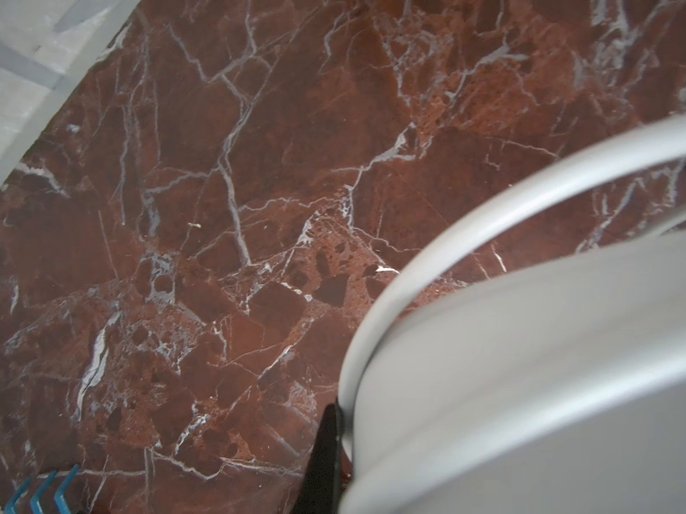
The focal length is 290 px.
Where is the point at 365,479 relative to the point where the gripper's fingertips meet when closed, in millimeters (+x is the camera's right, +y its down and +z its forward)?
(4, -9, -37)

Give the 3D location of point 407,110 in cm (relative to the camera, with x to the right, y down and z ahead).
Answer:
(4.5, -9.6, 20.1)

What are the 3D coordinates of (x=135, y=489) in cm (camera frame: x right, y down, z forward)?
(-20.5, 21.4, 28.8)

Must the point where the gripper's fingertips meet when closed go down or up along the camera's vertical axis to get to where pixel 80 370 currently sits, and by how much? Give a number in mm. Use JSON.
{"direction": "down", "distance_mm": 54}

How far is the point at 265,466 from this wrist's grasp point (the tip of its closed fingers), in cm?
21.2

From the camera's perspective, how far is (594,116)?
0.18 meters

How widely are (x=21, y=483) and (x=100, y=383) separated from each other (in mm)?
169

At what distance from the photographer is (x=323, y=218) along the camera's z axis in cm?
22.1

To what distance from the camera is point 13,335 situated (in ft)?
0.99

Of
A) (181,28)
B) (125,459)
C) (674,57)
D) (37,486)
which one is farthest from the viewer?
(37,486)

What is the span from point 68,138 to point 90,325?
16.2cm

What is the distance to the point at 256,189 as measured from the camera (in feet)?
0.76

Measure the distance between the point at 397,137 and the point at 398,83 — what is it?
0.113 ft

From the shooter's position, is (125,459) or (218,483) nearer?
(218,483)

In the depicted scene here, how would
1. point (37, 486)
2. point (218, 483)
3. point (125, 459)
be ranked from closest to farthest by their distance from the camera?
1. point (218, 483)
2. point (125, 459)
3. point (37, 486)

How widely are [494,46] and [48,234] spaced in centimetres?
40.5

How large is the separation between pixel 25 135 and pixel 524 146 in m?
0.43

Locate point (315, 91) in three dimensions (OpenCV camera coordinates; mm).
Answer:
(-20, -114, 213)

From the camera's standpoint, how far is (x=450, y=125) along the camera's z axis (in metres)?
0.20

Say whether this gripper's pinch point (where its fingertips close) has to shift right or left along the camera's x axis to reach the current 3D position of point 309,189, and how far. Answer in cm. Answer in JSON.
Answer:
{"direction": "left", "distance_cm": 2.6}

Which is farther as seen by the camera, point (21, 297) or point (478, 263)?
point (21, 297)

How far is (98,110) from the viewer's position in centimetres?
25.3

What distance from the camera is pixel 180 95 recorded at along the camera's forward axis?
0.772 feet

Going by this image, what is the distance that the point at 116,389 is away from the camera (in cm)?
28.0

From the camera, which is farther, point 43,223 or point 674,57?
point 43,223

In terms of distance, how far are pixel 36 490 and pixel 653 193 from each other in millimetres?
602

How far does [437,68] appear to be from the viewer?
0.19 meters
